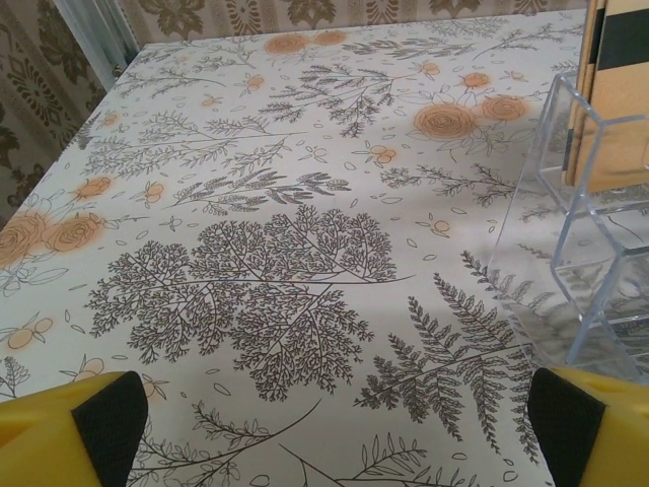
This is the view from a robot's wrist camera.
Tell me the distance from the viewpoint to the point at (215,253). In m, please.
The depth is 0.211 m.
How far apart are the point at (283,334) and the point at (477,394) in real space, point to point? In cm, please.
Just about 8.3 cm.
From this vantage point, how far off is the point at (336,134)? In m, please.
0.265 m or so.
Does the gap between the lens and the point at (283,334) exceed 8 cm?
Yes.
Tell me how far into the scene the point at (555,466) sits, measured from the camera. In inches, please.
3.3 in or so.
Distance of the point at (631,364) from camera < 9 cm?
No.
